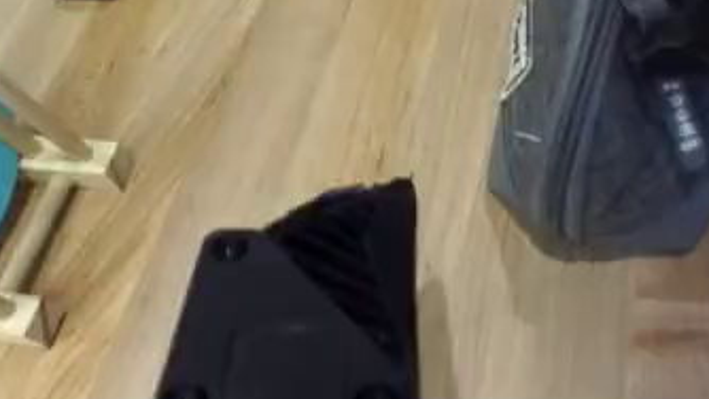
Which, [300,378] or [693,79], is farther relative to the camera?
[693,79]

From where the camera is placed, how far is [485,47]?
315 millimetres

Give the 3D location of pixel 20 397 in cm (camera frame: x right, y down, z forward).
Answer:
(-12.1, 7.2, 30.0)

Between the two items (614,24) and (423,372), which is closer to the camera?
(614,24)

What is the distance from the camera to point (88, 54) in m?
0.380

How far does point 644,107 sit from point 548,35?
36mm

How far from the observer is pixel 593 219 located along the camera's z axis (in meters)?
0.230

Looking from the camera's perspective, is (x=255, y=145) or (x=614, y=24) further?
(x=255, y=145)

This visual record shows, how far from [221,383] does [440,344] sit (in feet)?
0.455

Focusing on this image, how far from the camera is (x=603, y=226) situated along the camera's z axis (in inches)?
9.16

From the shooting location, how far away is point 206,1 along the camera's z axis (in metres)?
0.375

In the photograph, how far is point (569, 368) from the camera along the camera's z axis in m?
0.246

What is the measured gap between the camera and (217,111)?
0.340m

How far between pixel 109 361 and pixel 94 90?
0.135 m

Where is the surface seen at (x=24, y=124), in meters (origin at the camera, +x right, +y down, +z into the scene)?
(-0.132, -0.031, 0.322)

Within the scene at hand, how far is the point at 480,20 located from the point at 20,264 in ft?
0.690

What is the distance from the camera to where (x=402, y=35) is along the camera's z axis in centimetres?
33.1

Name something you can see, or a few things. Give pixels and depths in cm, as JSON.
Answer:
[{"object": "soft blue-grey fabric pouch", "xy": [637, 90], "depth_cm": 21.3}]
